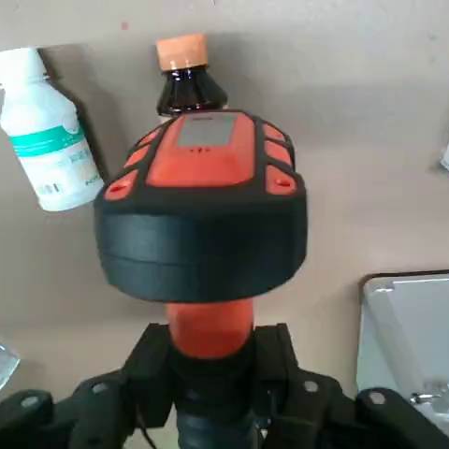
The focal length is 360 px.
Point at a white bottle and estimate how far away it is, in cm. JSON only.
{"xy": [38, 119], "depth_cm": 21.6}
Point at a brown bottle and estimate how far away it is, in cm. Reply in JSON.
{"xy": [191, 89], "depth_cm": 21.1}
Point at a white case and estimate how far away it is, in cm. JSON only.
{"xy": [448, 339], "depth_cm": 24.8}
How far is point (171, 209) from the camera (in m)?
0.081
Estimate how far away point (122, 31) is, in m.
0.225
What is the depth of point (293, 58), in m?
0.230
